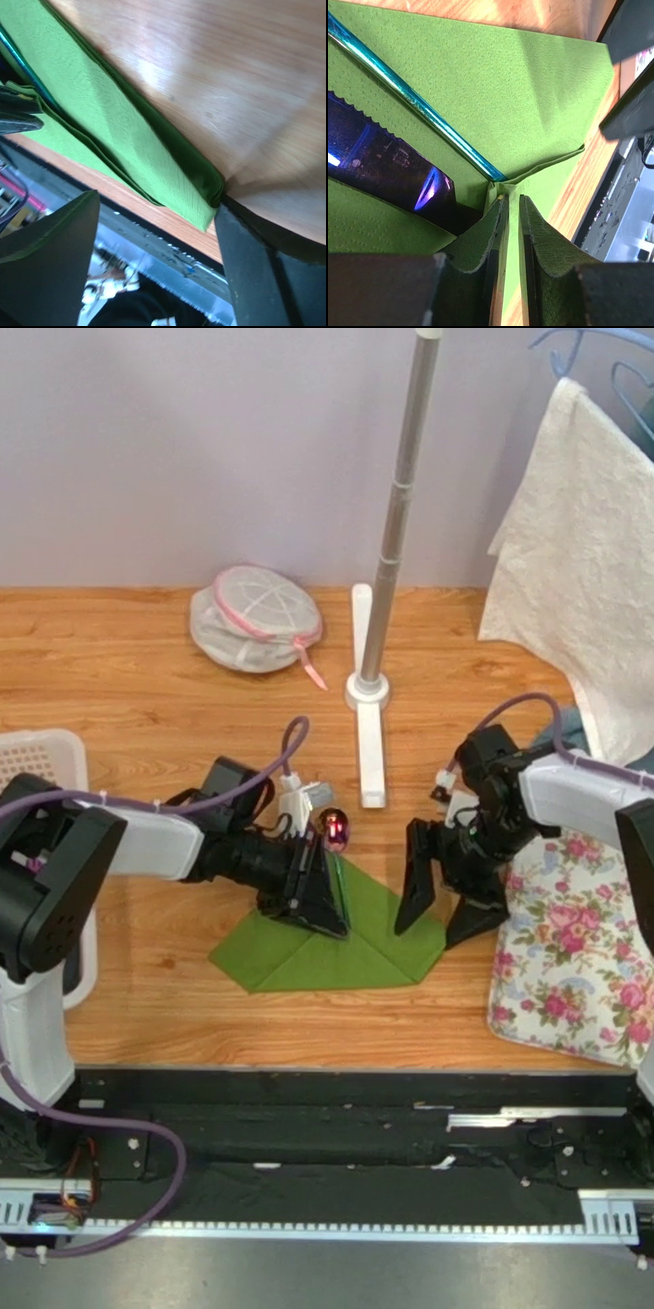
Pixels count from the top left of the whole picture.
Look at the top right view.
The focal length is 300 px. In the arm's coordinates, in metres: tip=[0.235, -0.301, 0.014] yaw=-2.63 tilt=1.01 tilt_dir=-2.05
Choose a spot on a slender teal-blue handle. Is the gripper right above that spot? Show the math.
Slender teal-blue handle: pixel (417, 101)
Spot straight below the gripper: (498, 197)
Offset right in the picture ≈ -0.046 m
Offset up in the picture ≈ 0.058 m
Picture right, in the arm's axes = (cos(yaw), sin(yaw)) = (cos(-2.63), sin(-2.63)) = (-0.872, -0.490)
Picture up, in the arm's axes = (-sin(yaw), cos(yaw)) = (0.490, -0.872)
Move = offset right × picture right + offset up × picture up = -0.046 × (-0.872, -0.490) + 0.058 × (0.490, -0.872) = (0.069, -0.028) m
Target = tip + move = (0.235, -0.301) + (0.069, -0.028) = (0.304, -0.329) m
Length of the move = √(0.069² + (-0.028)²) = 0.074 m
Lined up (within 0.02 m)? 0.074 ≥ 0.02, so no
